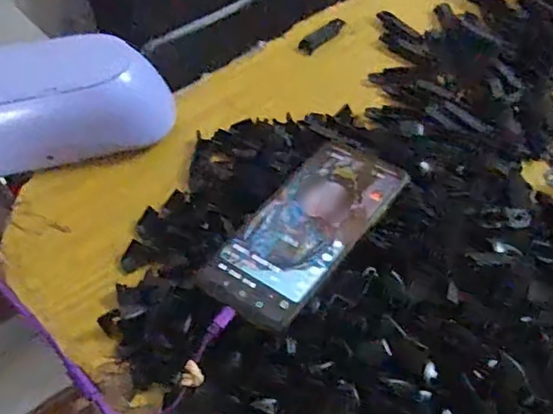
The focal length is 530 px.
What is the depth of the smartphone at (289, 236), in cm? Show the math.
Edges: (368, 153), (234, 310)
True size across the line of sight ≈ 14.9 cm
Size in pixels = √((368 - 234)² + (310 - 153)²) = 206 px
Depth = focal length × true size / size in pixels = 530 × 14.9 / 206 = 38.3 cm
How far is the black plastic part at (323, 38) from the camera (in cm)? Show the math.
Edges: (300, 51), (343, 20)
True size across the line of sight ≈ 5.7 cm
Size in pixels = √((343 - 300)² + (51 - 20)²) = 53 px
Depth = focal length × true size / size in pixels = 530 × 5.7 / 53 = 57.0 cm
